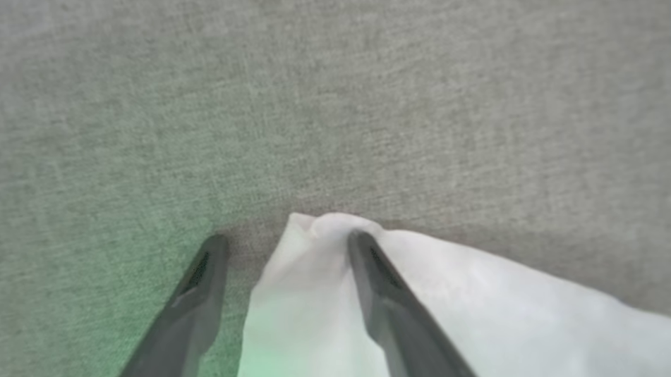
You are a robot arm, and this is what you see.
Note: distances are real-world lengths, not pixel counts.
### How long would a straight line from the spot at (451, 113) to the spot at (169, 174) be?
0.087 m

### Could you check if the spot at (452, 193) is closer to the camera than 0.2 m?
yes

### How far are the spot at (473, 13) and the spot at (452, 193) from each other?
0.053 m

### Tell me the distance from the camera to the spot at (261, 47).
0.096 m

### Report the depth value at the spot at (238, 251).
0.104 m

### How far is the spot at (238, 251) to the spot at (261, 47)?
0.061 m

